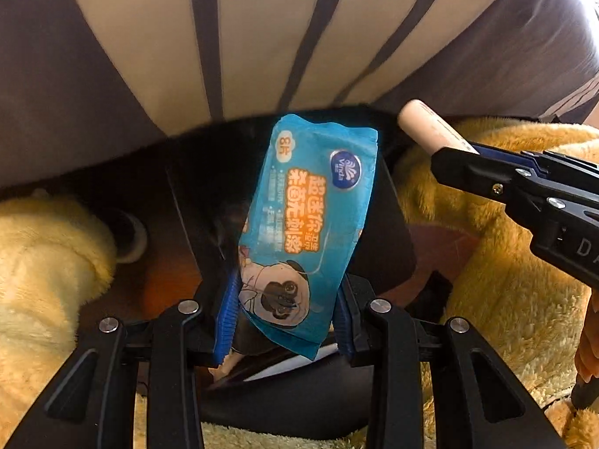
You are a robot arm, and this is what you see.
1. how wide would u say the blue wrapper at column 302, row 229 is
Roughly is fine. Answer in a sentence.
A grasp on the blue wrapper at column 302, row 229 requires a jaw opening of about 4 cm.
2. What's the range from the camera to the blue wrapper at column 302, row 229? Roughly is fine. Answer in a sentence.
The camera sees the blue wrapper at column 302, row 229 at a depth of 9 cm.
